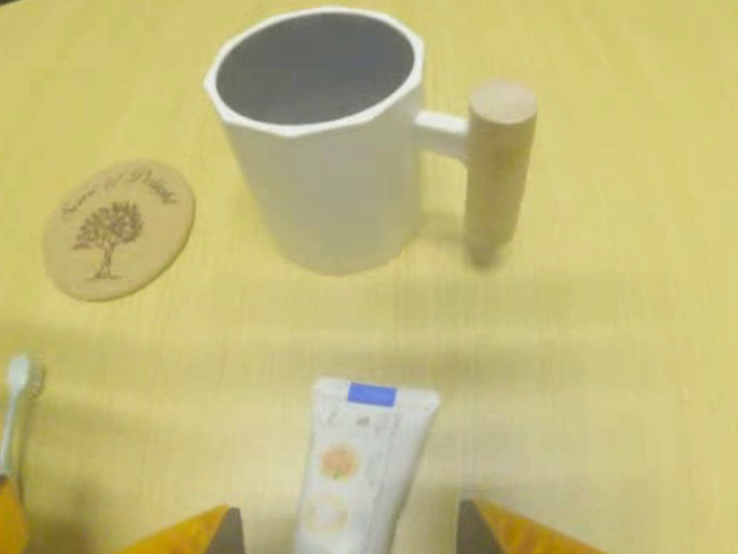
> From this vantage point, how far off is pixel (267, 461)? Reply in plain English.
Pixel (267, 461) lies at roughly 0.187 m from the camera.
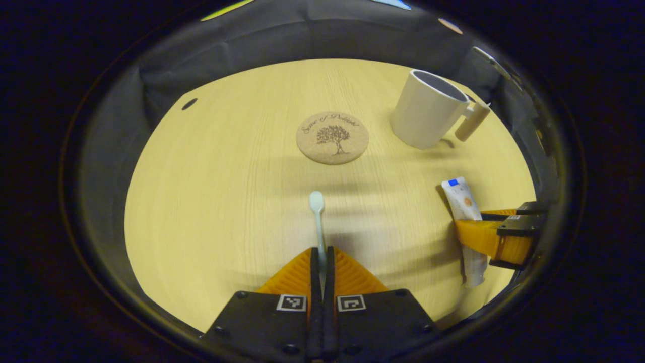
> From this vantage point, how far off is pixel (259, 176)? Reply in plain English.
Pixel (259, 176) lies at roughly 0.186 m from the camera.
